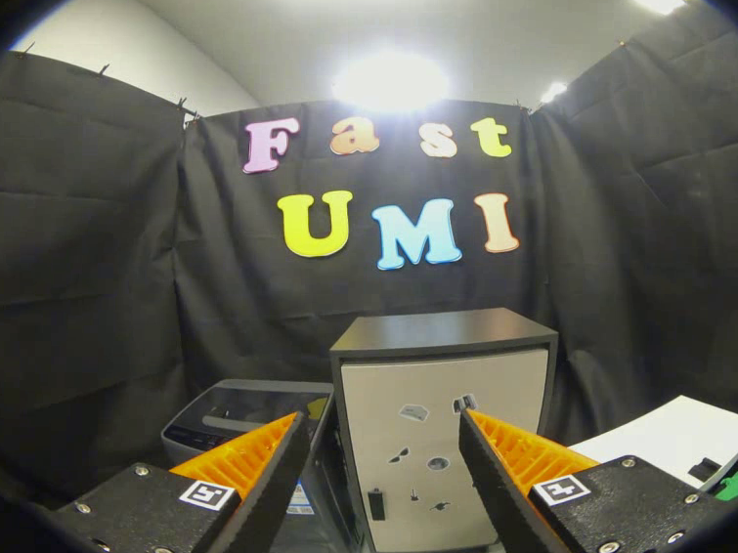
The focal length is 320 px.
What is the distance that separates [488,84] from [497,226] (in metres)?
2.365

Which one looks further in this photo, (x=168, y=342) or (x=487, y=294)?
(x=487, y=294)

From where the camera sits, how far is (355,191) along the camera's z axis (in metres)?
1.362

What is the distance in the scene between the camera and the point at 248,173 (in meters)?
1.296

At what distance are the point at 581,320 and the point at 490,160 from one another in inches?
36.37

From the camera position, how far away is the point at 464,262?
1298 mm

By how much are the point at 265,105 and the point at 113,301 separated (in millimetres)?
2936

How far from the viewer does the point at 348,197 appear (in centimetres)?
135.5

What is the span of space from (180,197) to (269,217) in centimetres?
42.8

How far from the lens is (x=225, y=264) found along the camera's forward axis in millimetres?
1226

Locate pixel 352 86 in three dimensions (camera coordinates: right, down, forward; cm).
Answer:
(-19.3, -215.0, 262.7)

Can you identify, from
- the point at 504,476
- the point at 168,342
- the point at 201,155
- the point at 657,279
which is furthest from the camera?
the point at 201,155

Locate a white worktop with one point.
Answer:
[683, 437]

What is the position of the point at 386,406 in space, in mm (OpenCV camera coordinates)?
(28, 257, 508)

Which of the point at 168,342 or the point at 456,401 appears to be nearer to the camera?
the point at 456,401

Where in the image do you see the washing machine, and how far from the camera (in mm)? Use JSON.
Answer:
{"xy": [241, 417], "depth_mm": 730}

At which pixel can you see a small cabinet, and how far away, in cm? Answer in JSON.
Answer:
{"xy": [438, 427], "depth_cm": 49.9}

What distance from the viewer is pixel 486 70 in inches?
89.87

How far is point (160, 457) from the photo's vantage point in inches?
32.36

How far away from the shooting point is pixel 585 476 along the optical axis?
0.060 meters
